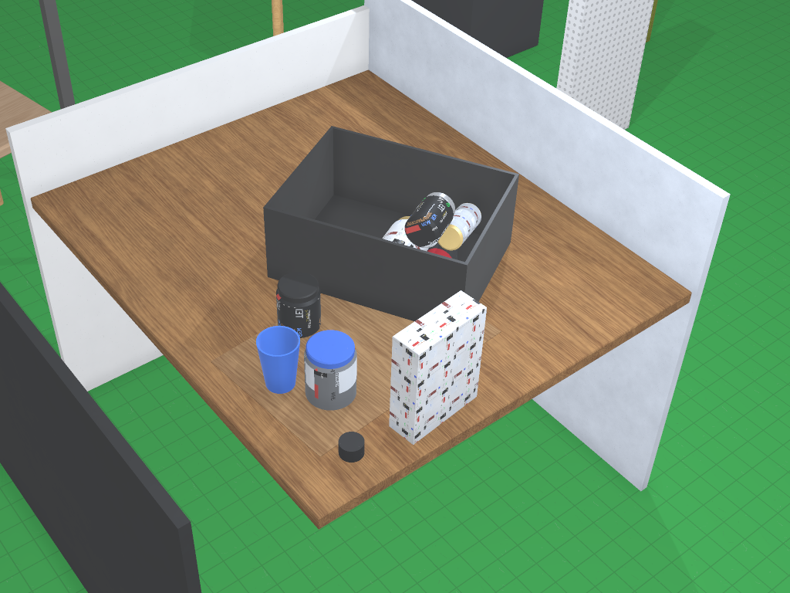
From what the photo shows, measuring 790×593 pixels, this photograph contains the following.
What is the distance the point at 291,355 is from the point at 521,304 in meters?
0.50

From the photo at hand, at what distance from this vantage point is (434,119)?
2600mm

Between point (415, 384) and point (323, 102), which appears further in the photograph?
point (323, 102)

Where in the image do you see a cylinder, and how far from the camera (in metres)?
[351, 446], 1.814 metres

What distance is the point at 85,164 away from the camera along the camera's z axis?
2373 mm

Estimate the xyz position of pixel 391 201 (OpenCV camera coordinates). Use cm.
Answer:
(-0.7, -19.8, 231.2)

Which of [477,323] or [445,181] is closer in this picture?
[477,323]

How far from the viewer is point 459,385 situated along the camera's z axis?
6.139ft

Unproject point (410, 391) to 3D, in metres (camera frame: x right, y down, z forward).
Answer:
(0.025, 0.153, 1.783)

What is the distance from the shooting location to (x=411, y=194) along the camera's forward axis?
7.478 ft

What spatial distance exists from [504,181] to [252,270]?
0.52 meters

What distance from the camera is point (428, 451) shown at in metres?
1.85

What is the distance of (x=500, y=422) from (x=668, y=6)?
2342 millimetres

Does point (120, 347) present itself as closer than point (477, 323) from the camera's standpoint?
No

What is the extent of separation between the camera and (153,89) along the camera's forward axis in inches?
93.64

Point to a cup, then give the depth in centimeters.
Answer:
(278, 357), 186.0 centimeters

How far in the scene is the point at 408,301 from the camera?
2.05 metres

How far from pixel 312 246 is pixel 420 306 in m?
0.23

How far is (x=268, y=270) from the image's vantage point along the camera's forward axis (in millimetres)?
2150
